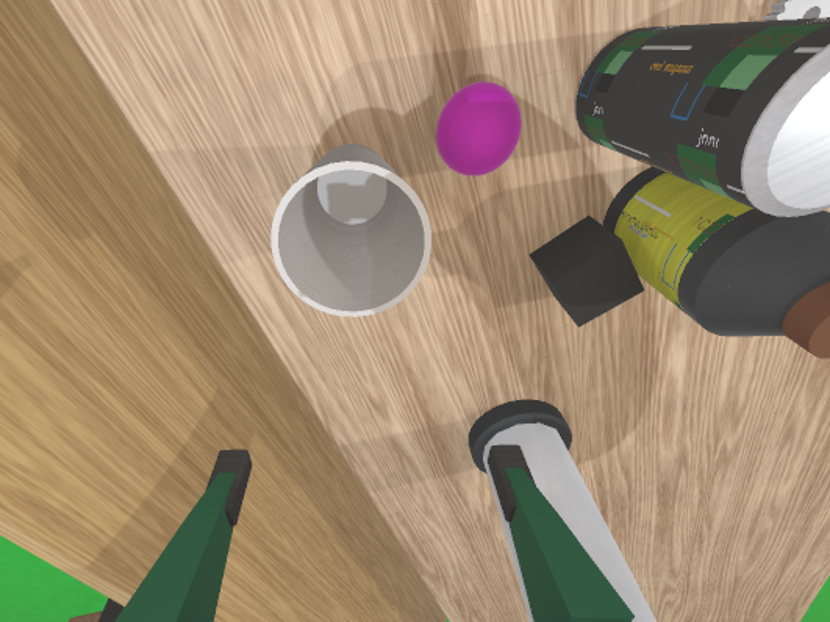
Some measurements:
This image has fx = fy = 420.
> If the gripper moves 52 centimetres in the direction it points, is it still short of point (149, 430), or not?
no
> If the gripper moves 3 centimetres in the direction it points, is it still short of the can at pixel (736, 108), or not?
yes
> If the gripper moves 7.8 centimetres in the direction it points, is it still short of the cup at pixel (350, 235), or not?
yes
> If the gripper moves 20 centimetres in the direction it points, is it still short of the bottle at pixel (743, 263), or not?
no
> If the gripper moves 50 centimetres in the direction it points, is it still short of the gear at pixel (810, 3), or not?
no
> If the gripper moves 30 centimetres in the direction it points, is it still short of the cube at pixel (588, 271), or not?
no
